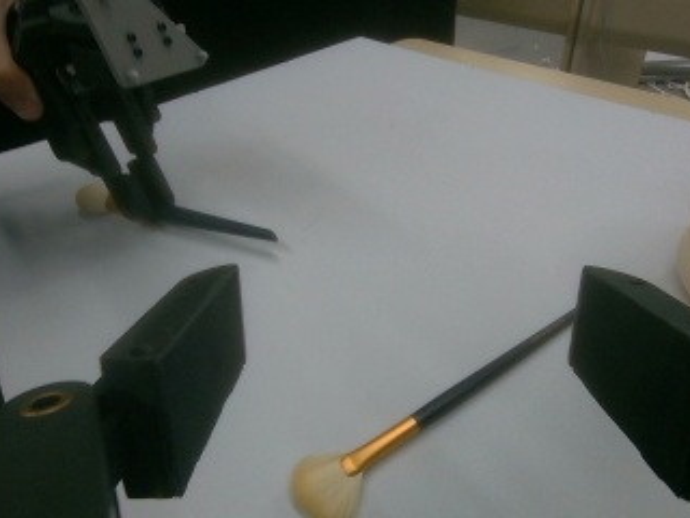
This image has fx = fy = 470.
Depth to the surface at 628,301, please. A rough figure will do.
~8 cm
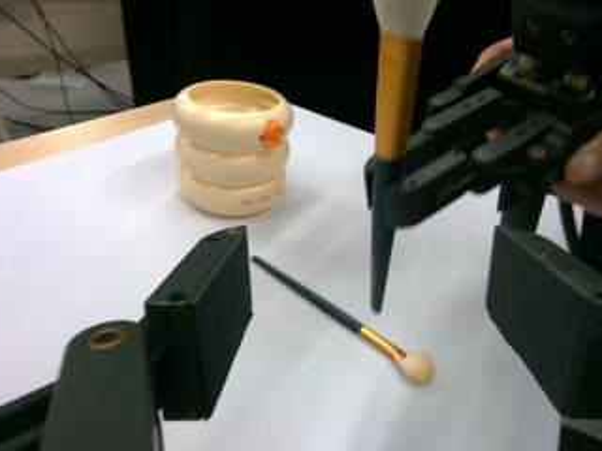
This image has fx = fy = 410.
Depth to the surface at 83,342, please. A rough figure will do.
~6 cm
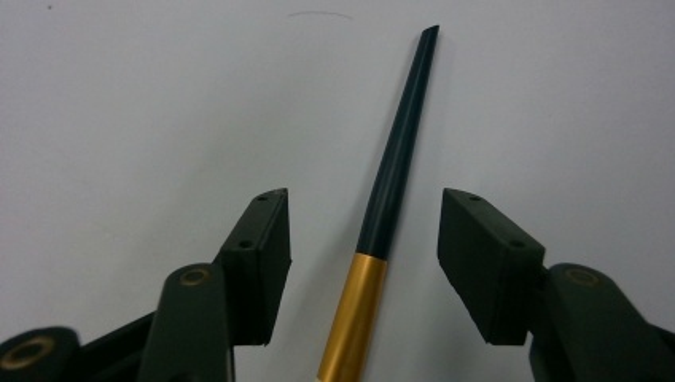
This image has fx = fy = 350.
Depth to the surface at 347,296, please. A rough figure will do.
~13 cm
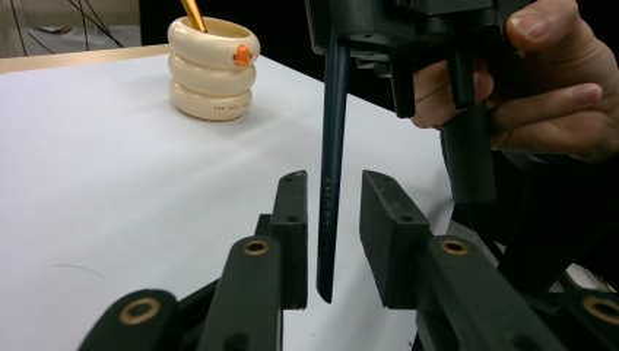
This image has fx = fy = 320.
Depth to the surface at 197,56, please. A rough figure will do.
~33 cm
